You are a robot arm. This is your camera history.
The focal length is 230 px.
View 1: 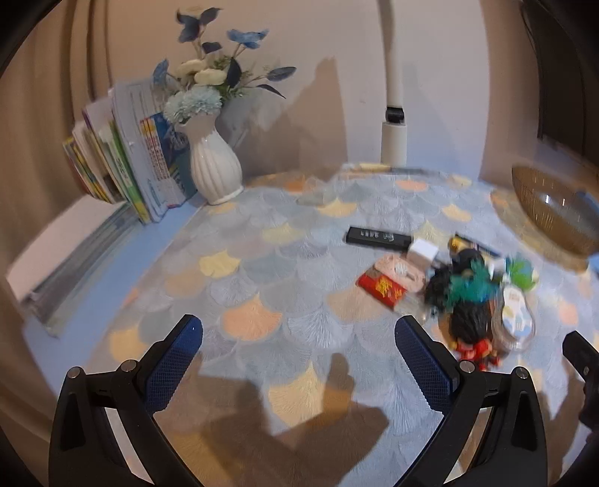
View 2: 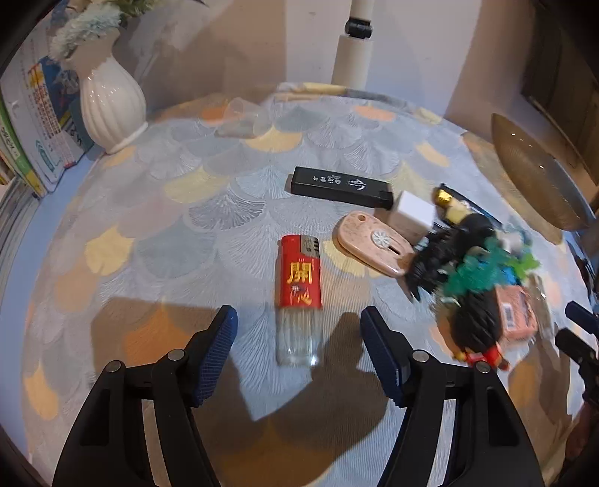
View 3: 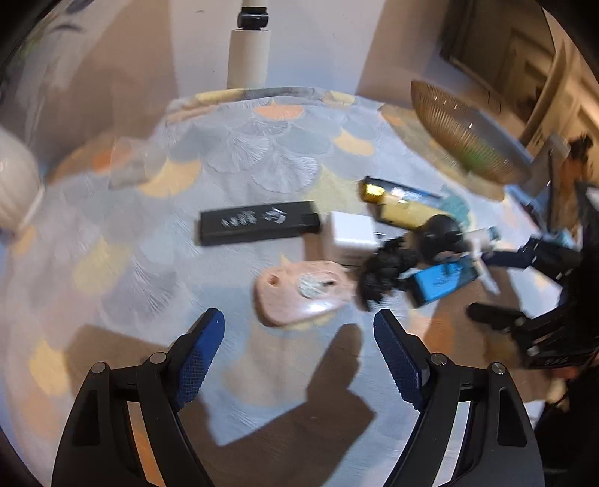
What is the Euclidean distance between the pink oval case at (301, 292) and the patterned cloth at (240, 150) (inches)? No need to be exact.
It comes to 5 in.
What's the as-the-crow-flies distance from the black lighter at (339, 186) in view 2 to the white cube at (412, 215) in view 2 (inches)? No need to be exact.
Close to 2 in.
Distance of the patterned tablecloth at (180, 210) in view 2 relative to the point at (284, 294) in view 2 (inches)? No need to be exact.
Close to 4 in.
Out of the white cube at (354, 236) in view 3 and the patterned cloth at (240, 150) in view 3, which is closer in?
The white cube is in front.
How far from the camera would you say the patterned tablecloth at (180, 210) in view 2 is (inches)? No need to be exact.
Looks like 6 in.
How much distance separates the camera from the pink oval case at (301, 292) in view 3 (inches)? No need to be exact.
Close to 5 in.
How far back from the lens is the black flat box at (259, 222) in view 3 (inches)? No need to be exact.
Close to 6 in.
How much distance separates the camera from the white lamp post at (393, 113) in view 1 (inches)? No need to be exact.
About 12 in from the camera.
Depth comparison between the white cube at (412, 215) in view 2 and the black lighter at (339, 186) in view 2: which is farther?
It's the black lighter.
